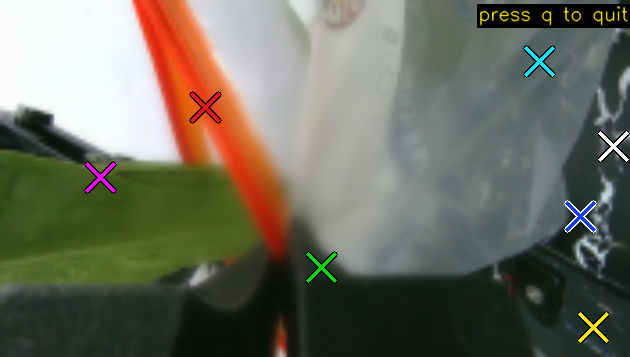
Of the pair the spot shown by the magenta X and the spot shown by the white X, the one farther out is the spot shown by the white X.
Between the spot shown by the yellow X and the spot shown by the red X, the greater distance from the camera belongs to the spot shown by the yellow X.
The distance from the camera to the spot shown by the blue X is 320 mm.
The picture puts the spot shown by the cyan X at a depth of 293 mm.
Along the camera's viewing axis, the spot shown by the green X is 92 mm out.
